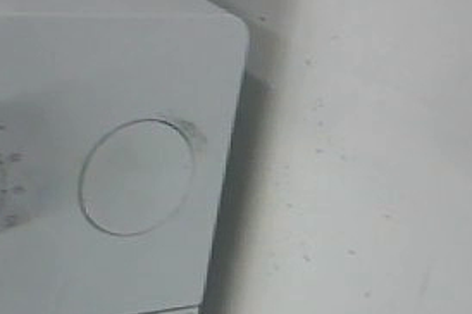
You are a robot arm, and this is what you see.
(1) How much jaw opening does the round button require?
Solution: 3.5 cm
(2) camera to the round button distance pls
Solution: 23.9 cm
